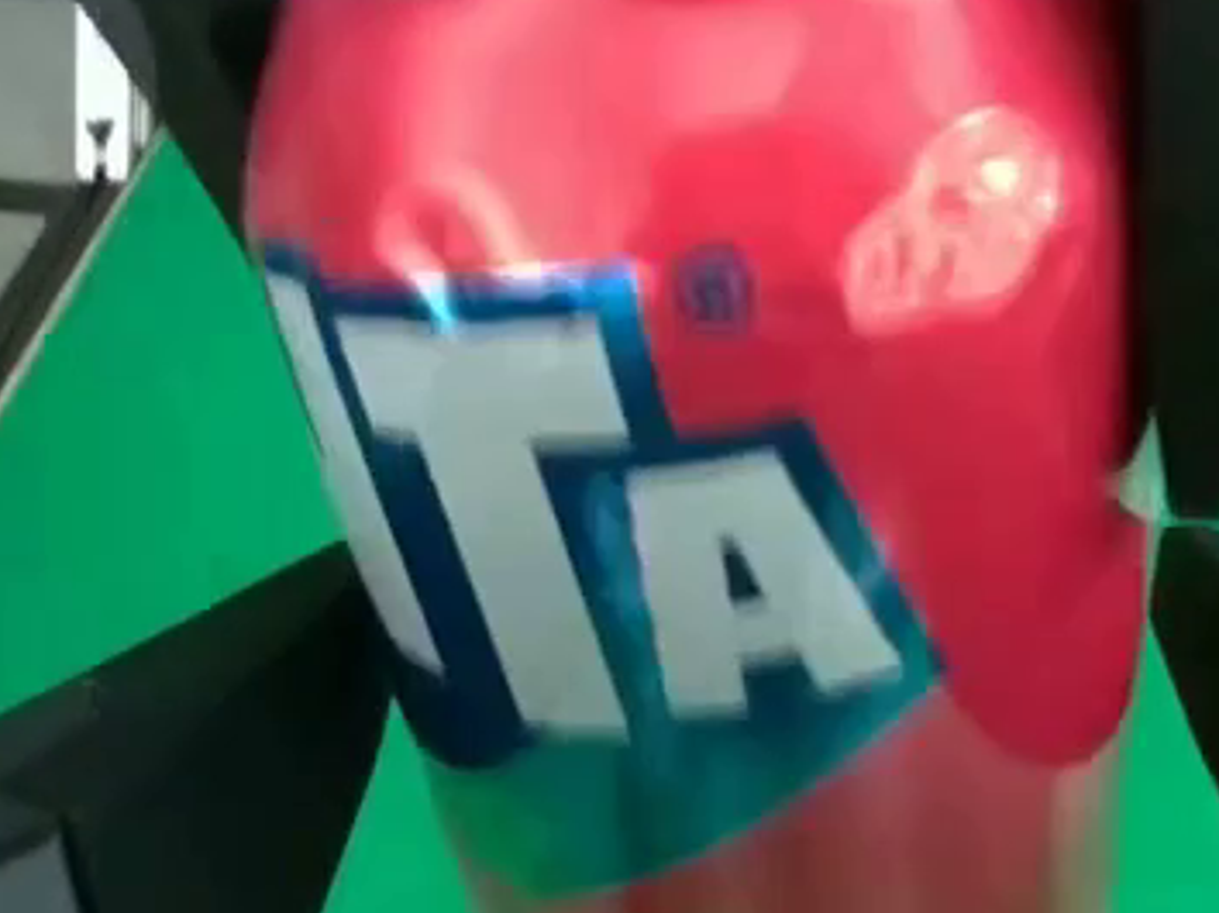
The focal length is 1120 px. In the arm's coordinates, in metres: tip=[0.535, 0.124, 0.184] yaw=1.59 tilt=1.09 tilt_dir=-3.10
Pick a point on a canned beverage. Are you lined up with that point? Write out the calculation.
Canned beverage: at (686, 177)
Going straight down, the gripper lands at: (807, 581)
Offset right in the image ≈ -0.009 m
Offset up in the image ≈ -0.013 m, after correcting for the viewing angle (in raw pixels, the point is above the landing spot)
Image right, in the arm's axes = (cos(yaw), sin(yaw)) = (cos(1.59), sin(1.59)) = (-0.019, 1.000)
Image up, in the arm's axes = (-sin(yaw), cos(yaw)) = (-1.000, -0.019)
Move = offset right * image right + offset up * image up = -0.009 * (-0.019, 1.000) + (-0.013) * (-1.000, -0.019) = (0.013, -0.009) m
New position = tip + move = (0.535, 0.124) + (0.013, -0.009) = (0.548, 0.115) m
Distance to move = sqrt(0.013^2 + (-0.009)^2) = 0.016 m
Lined up (within 0.02 m)? 0.016 < 0.02, so yes
